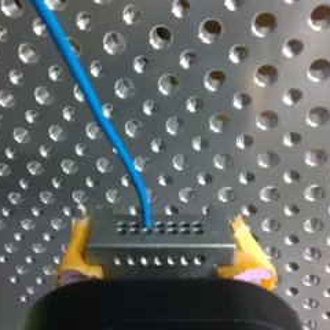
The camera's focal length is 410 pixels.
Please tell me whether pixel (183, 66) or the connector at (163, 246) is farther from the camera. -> Pixel (183, 66) is the farther one.
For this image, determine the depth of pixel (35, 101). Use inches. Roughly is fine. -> Depth: 8 inches.
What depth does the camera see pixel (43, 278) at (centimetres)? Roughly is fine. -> Close to 28 centimetres.
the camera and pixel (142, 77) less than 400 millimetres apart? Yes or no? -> Yes
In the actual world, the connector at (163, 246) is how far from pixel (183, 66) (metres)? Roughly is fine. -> I get 0.09 metres.
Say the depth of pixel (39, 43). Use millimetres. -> I'd say 179 millimetres.
